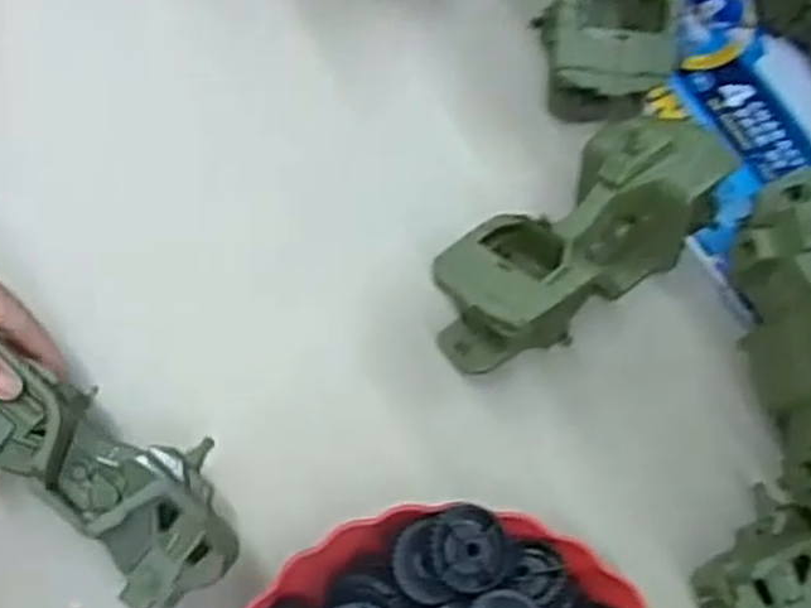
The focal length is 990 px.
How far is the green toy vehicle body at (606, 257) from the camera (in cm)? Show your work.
Edges: (441, 350), (715, 137)
Physical size ≈ 19.8 cm
Apparent size = √((715 - 441)² + (350 - 137)²) = 347 px
Depth = focal length × physical size / apparent size = 990 × 19.8 / 347 = 56.5 cm
